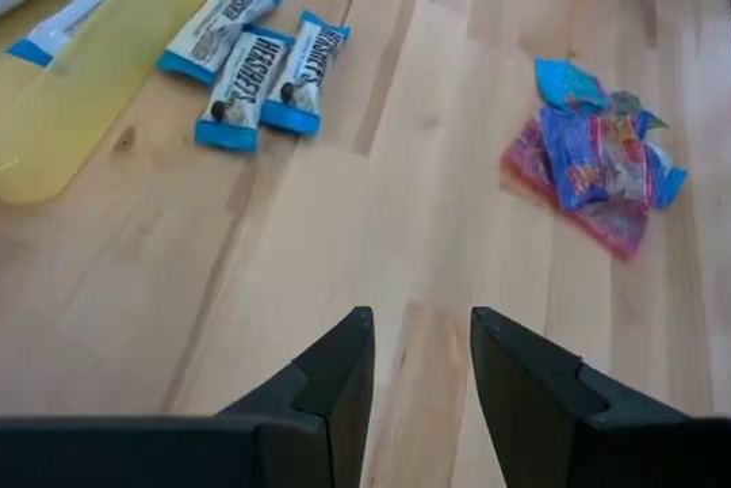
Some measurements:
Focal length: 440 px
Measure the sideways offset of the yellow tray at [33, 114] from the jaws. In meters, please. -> Left by 0.148 m
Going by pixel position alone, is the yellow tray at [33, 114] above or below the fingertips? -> Above
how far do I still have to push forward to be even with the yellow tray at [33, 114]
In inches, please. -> About 3.2 in
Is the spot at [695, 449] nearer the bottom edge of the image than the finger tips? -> Yes
